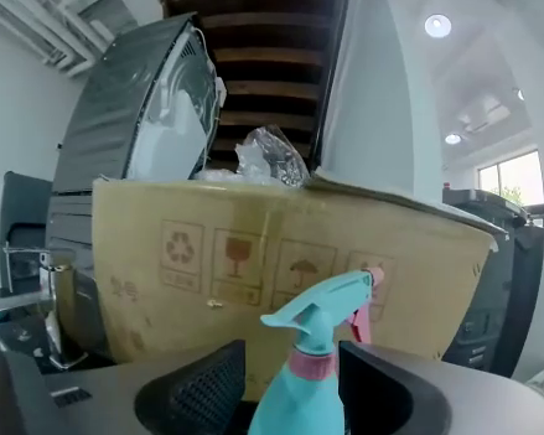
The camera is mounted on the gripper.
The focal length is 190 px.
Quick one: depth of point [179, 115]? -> approx. 0.705 metres
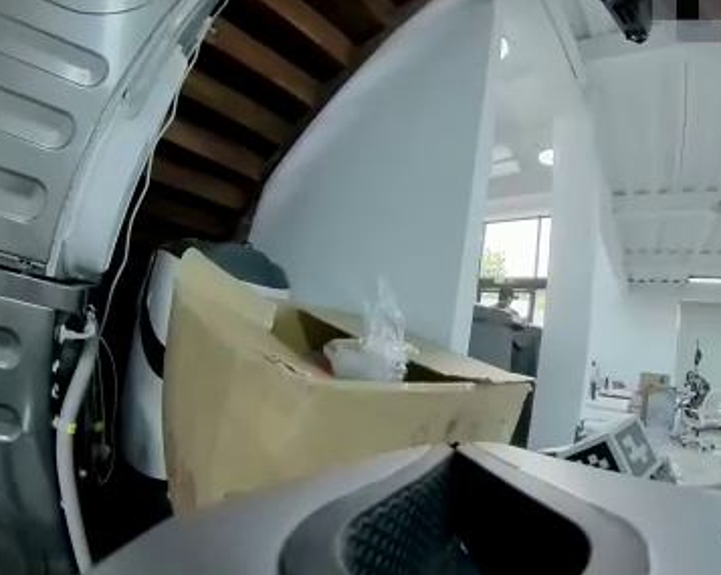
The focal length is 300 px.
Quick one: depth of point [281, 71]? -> approx. 1.448 metres
